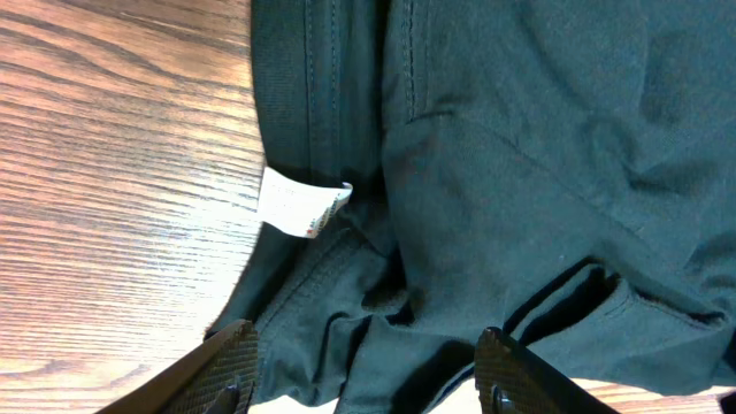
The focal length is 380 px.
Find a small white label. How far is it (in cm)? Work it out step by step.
Pixel: (297, 206)
Edges: (259, 197), (336, 212)
Span in the image = sqrt((336 - 259)**2 + (212 - 197)**2) = 78 px
Real span ~ 3.1 cm
Depth = focal length * real span / span in the image = 380 * 3.1 / 78 = 15.1 cm
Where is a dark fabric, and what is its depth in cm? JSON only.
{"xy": [520, 122], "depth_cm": 14.2}
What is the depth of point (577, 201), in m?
0.16
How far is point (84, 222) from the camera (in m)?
0.14
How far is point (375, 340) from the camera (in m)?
0.18
